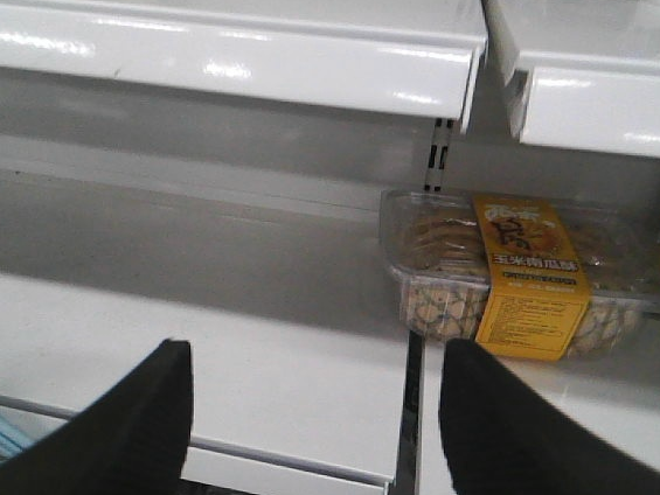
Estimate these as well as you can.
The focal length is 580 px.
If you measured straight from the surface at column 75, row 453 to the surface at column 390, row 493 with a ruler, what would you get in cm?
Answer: 36.5 centimeters
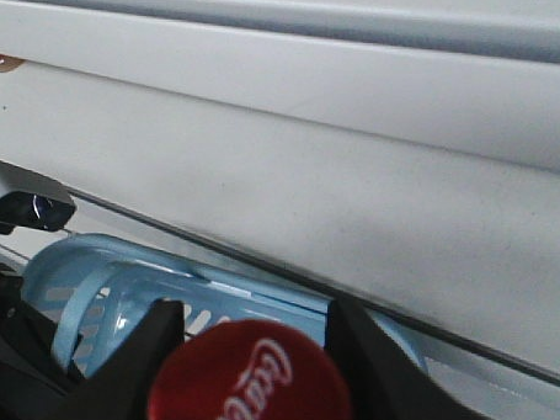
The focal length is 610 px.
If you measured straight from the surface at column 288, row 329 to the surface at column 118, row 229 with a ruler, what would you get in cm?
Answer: 50.0 centimeters
